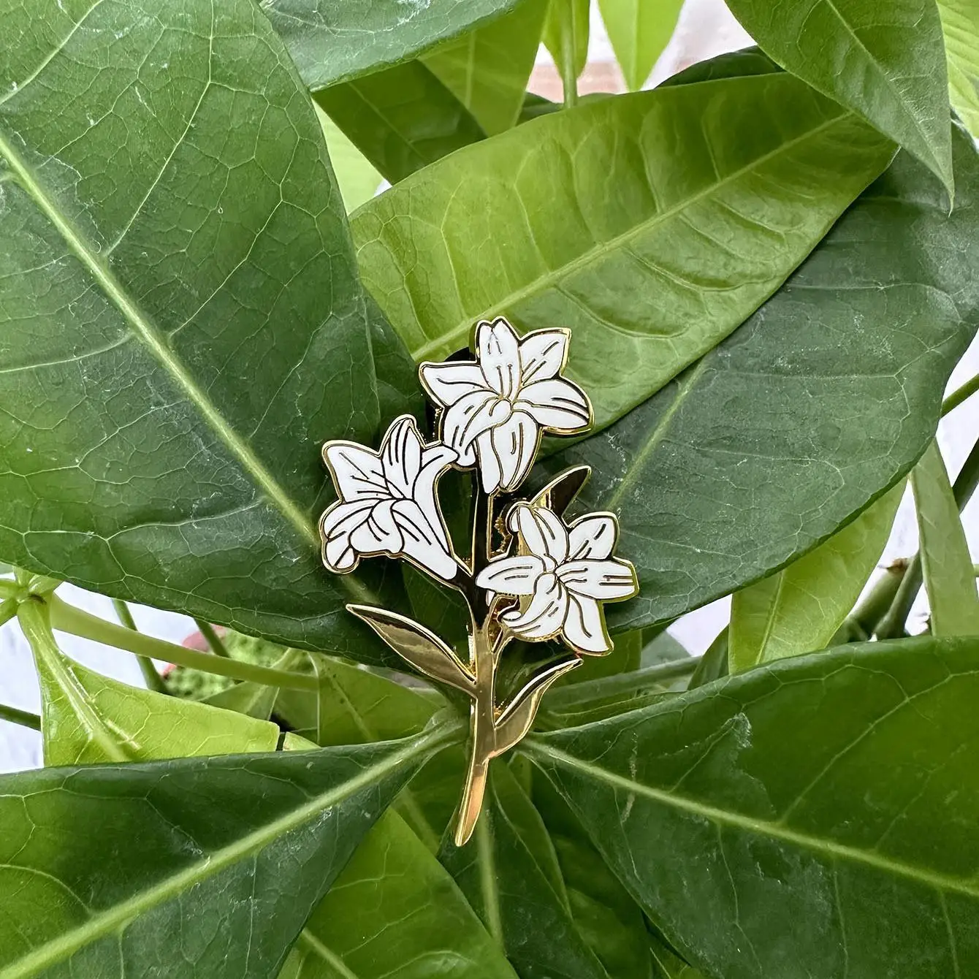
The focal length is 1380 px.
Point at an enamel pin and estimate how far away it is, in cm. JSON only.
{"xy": [507, 546], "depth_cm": 13.7}
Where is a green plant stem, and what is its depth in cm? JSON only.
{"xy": [170, 650], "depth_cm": 16.6}
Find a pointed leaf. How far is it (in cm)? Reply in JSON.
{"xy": [630, 241], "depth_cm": 14.0}
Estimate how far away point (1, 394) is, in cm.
11.7
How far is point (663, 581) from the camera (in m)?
0.137
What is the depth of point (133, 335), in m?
0.120
